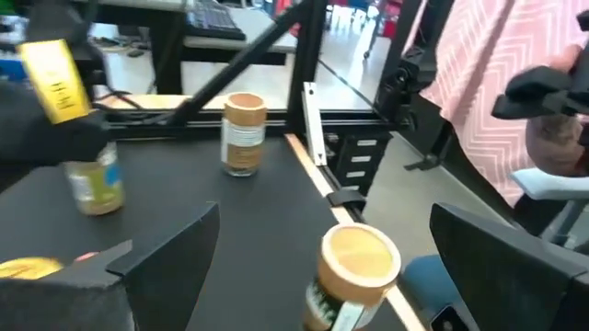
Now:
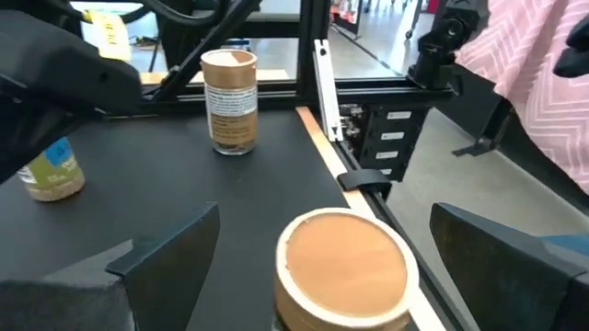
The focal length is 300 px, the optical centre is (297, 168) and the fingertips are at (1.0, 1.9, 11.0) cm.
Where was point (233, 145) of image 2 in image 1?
[242, 169]
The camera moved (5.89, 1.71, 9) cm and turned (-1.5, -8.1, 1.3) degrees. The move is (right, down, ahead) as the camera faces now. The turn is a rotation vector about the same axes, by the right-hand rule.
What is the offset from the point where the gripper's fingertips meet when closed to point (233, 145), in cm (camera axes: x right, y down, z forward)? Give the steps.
Same point in image 1: (242, 169)
Lens distortion: small
Corrected for the turn = (242, 169) rotated by (1.5, 8.1, -1.3) degrees = (285, 162)
Disparity in x = 285 - 233 = 52 px
Pixels from centre = 285 - 297 = -12 px
Depth = (focal length · move right - pixels from centre · move ahead) / disparity = (300 · 5.89 - (-12) · 9) / 52 = (1767 - (-108)) / 52 = 1875 / 52 = 36.1 cm
Right of the camera = (x - centre x) · depth / focal length = (233 - 297) · 36.1 / 300 = -7.7 cm
Down from the camera = (y - centre y) · depth / focal length = (145 - 168) · 36.1 / 300 = -2.8 cm
From the fingertips = (right, down, depth) - fingertips = (-7.7, -2.8, 36.1) - (1.0, 1.9, 11.0) = (-8.7, -4.7, 25.1) cm
Between the fingers? no
